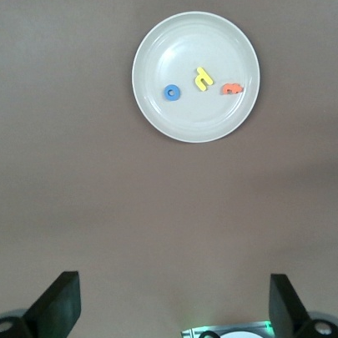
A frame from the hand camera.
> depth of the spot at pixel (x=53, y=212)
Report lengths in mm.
626 mm from the camera.
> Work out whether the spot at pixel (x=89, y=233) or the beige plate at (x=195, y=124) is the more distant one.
It would be the spot at pixel (x=89, y=233).
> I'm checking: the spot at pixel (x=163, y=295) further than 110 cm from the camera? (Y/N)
N
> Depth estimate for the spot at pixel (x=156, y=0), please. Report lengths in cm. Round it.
Approximately 49 cm.
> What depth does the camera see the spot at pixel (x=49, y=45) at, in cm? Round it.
Roughly 53 cm.
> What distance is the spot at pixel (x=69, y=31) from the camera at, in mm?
The spot at pixel (x=69, y=31) sits about 516 mm away.
